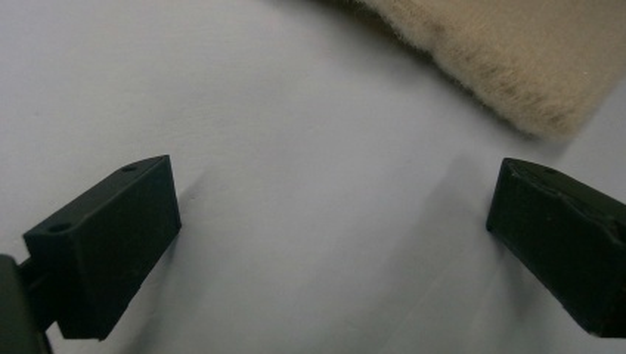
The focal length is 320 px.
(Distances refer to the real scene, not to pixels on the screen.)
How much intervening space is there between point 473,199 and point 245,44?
0.101 meters

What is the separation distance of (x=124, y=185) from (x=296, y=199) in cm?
5.0

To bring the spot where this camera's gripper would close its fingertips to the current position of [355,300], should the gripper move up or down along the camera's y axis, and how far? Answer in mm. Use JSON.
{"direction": "down", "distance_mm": 33}

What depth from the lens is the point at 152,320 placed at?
0.086 meters

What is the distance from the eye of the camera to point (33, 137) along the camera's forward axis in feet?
0.354

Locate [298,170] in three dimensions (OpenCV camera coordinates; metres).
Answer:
(-0.005, -0.002, 0.105)

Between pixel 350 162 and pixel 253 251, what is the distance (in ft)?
0.138

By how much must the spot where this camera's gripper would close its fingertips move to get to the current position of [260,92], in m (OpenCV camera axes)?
(-0.029, -0.033, 0.006)

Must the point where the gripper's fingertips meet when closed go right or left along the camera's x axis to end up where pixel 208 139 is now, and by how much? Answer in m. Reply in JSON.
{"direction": "left", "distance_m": 0.045}

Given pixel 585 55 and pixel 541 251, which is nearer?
pixel 541 251

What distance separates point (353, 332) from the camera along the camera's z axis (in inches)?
3.41

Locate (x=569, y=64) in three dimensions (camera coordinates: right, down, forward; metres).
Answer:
(0.094, -0.042, 0.117)

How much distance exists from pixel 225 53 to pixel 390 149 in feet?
0.241

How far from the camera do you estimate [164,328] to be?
3.38 inches

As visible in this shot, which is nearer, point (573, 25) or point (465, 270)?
point (465, 270)

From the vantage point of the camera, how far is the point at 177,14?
0.132m

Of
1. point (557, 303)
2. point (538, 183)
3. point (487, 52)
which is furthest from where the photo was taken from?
point (487, 52)

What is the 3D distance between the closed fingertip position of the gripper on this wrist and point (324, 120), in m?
0.023

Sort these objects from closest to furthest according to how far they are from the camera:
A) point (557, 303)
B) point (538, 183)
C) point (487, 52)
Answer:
point (538, 183)
point (557, 303)
point (487, 52)

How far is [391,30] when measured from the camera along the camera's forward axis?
0.430ft

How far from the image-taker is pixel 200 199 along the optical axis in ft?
0.330

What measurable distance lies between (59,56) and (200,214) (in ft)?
0.289

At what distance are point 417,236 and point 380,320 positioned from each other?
2.7 cm

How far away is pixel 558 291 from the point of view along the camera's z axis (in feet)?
0.195

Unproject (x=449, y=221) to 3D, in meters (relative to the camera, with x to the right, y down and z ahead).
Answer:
(0.042, 0.014, 0.100)

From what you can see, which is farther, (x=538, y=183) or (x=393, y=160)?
(x=393, y=160)

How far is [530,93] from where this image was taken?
0.356ft
